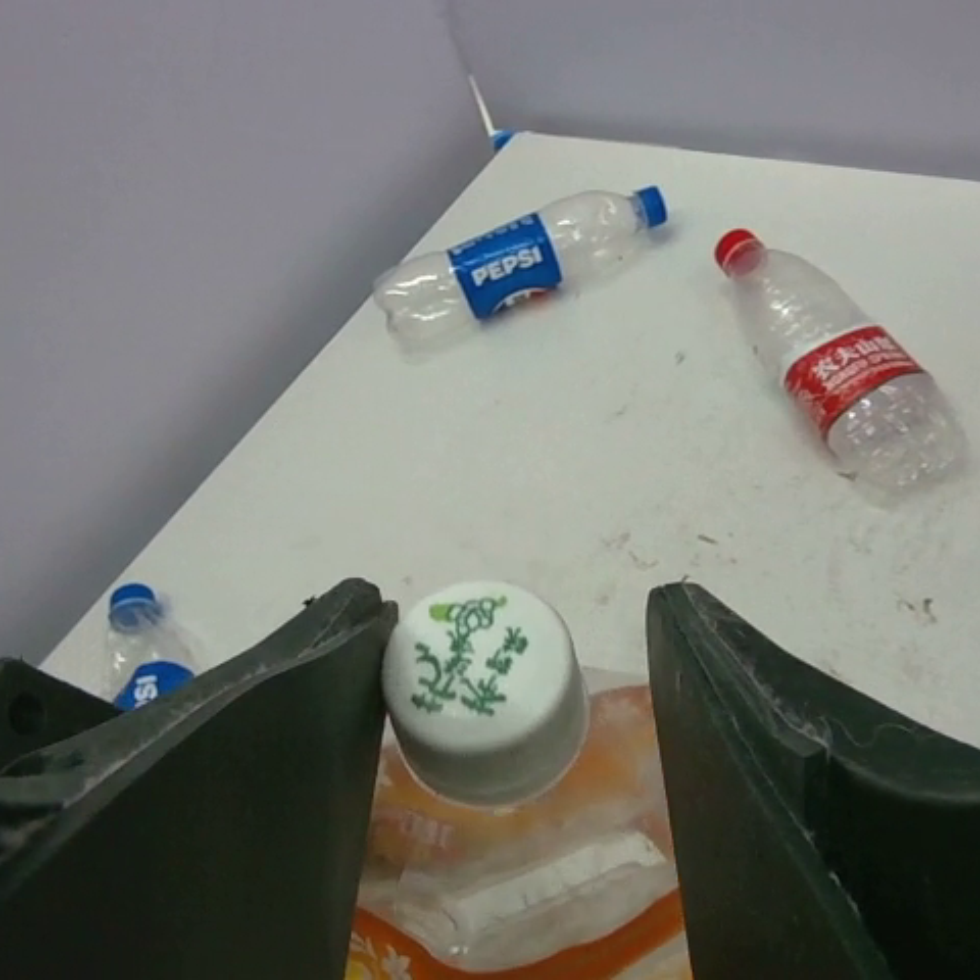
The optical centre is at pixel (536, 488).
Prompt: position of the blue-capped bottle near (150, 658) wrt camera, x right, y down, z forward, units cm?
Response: [-25.9, 11.4, 59.2]

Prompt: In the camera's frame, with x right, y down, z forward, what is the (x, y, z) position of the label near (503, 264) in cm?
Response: [-2.5, -16.9, 67.0]

